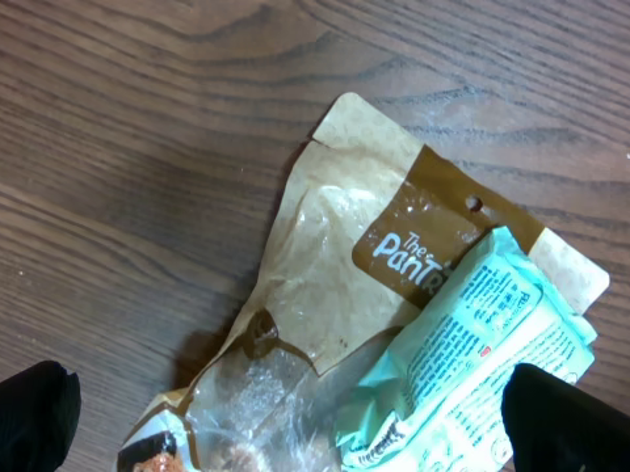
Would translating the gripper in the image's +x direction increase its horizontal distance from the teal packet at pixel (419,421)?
No
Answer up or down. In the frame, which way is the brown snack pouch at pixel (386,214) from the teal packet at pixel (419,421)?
Up
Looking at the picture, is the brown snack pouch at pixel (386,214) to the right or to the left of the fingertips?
Right
